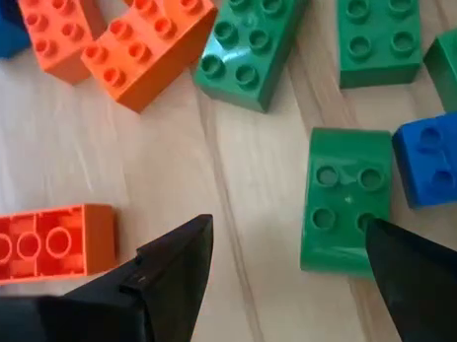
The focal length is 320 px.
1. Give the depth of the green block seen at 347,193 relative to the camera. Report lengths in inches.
4.8
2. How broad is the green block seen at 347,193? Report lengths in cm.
3.1
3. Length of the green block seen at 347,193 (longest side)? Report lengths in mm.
56
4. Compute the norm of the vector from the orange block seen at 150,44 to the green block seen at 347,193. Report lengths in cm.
11.2
